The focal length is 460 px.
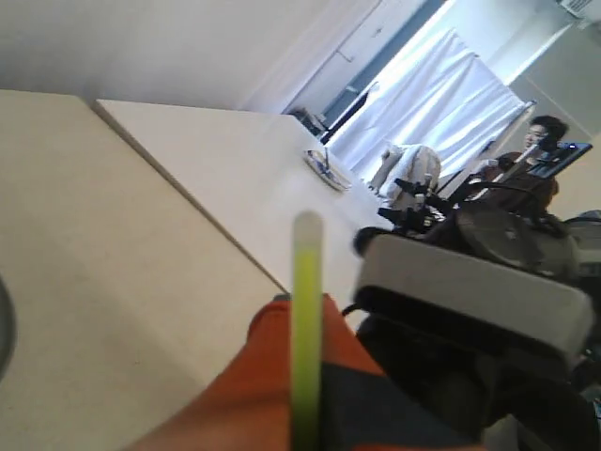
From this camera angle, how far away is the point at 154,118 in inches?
39.39

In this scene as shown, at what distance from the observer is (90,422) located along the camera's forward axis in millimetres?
418

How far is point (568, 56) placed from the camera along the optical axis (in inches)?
140.52

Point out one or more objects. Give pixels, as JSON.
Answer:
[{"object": "stick", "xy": [307, 320]}]

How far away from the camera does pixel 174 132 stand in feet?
3.345

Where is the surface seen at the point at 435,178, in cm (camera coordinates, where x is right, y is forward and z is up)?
(71.5, 243.7, 13.5)

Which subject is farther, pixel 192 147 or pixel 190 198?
pixel 192 147

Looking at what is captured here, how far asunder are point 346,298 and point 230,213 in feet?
1.052

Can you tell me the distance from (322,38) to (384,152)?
97.1 cm

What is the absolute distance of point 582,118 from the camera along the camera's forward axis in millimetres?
3580

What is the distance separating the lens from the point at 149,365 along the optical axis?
1.681 ft

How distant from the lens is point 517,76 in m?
3.687

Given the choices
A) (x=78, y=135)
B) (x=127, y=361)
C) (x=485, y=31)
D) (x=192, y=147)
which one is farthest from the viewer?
(x=485, y=31)

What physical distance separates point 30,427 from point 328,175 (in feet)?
4.509

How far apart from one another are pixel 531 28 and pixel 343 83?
157.0cm

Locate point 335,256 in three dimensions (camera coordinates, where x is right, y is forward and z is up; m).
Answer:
(0.092, 1.166, -0.130)

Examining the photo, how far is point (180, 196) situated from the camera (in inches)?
33.72

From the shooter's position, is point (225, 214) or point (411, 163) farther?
point (411, 163)
